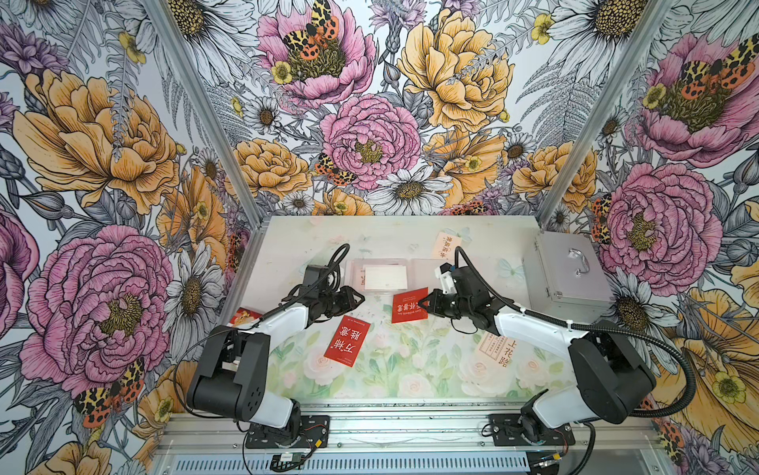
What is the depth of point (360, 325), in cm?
94.1
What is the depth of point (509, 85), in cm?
88.3
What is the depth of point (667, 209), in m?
0.72
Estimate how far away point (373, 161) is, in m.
1.08
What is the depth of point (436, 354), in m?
0.89
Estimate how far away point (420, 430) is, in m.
0.77
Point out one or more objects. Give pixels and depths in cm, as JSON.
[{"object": "red card with white characters", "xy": [345, 345], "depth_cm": 89.9}, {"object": "silver metal case", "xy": [574, 265], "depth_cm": 91.4}]
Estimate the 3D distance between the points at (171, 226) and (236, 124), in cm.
39.4
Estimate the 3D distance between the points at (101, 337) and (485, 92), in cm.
110.9
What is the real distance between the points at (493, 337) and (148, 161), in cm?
103.1
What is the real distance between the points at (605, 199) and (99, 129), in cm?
128.4
